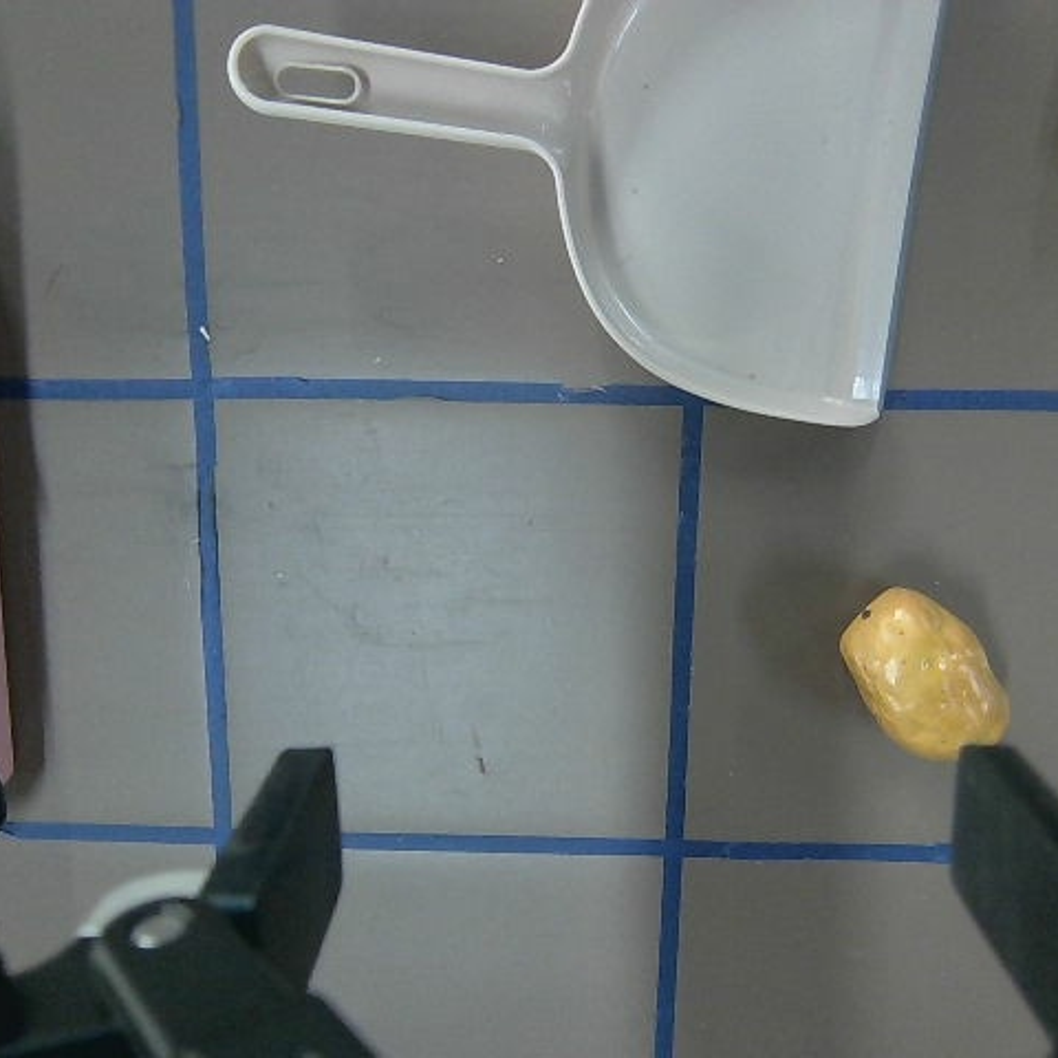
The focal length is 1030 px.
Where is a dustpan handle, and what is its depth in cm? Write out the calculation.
Location: (300, 76)
Edge pixels: (227, 64), (563, 113)
Size in the image = sqrt((563 - 227)^2 + (113 - 64)^2) = 340 px
Real size: about 14.3 cm
Depth = focal length * real size / size in the image = 1030 * 14.3 / 340 = 43.3 cm
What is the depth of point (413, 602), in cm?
52.1
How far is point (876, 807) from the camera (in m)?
0.537
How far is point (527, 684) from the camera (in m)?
0.528
